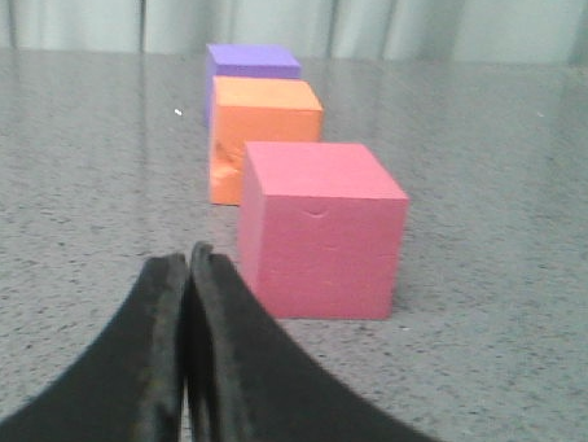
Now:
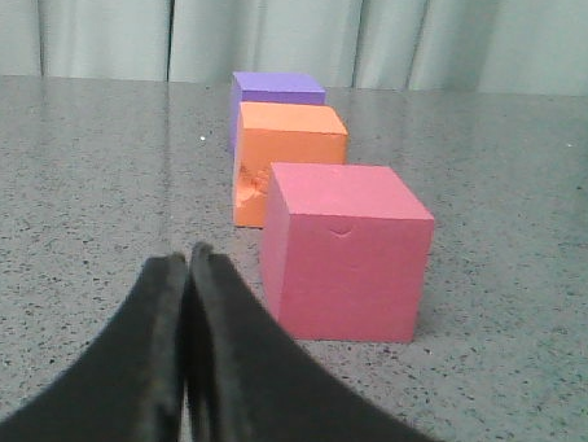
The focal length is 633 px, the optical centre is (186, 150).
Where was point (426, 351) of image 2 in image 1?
[401, 328]
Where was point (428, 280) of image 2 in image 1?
[402, 255]
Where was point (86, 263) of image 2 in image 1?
[62, 245]
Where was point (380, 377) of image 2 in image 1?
[356, 355]
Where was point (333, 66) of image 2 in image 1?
[309, 37]
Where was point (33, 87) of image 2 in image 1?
[3, 60]
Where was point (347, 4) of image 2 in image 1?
out of view
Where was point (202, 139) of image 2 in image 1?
[177, 113]
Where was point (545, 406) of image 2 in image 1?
[518, 381]
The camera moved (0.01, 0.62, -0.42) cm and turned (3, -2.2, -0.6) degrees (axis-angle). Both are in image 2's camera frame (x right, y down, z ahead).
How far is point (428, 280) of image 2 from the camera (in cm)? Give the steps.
Same point in image 1: (402, 255)
Lens distortion: small
Without the rotation = (402, 255) rotated by (-3, 2.2, 0.6) degrees = (431, 294)
Shift in y = 294 - 280 = 14 px
Pixels from centre = 294 - 150 = 144 px
Depth = (focal length * move down - pixels from centre * move ahead) / shift = (633 * 0.62 - 144 * (-0.42)) / 14 = (392.46 - (-60.48)) / 14 = 452.94 / 14 = 32.4 cm
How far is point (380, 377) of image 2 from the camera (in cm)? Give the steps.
Same point in image 1: (356, 355)
Lens distortion: small
Without the rotation = (356, 355) rotated by (-3, 2.2, 0.6) degrees = (383, 397)
Shift in y = 397 - 377 = 20 px
Pixels from centre = 397 - 150 = 247 px
Depth = (focal length * move down - pixels from centre * move ahead) / shift = (633 * 0.62 - 247 * (-0.42)) / 20 = (392.46 - (-103.74)) / 20 = 496.2 / 20 = 24.8 cm
